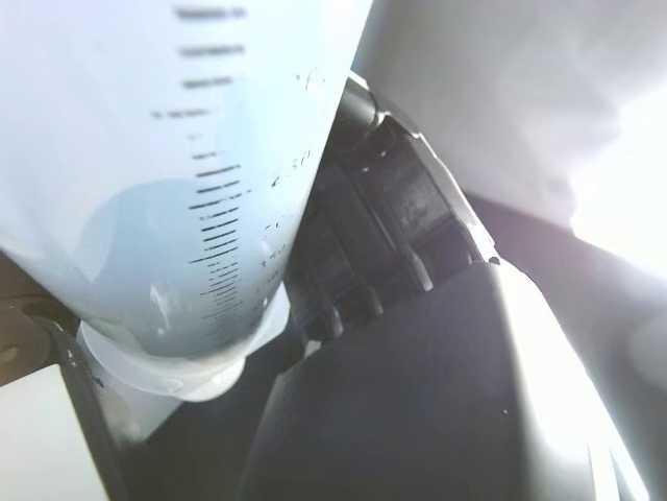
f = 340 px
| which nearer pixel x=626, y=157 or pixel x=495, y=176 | pixel x=626, y=157 |
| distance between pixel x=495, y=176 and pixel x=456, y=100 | 4.0 inches |
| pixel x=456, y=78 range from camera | 13.5 inches |
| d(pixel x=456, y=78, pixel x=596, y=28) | 4.7 inches |
